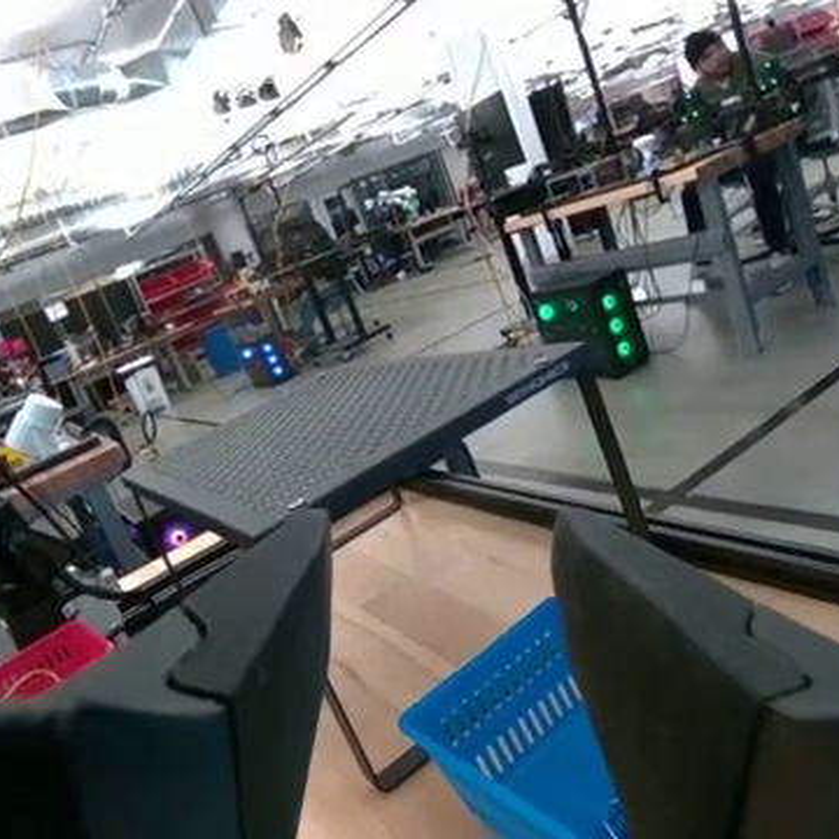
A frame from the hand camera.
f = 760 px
Expressed in the hand's own frame, the displacement to the blue basket seen at (502, 725) is 4.6 cm right, 20.8 cm down and 18.7 cm forward.
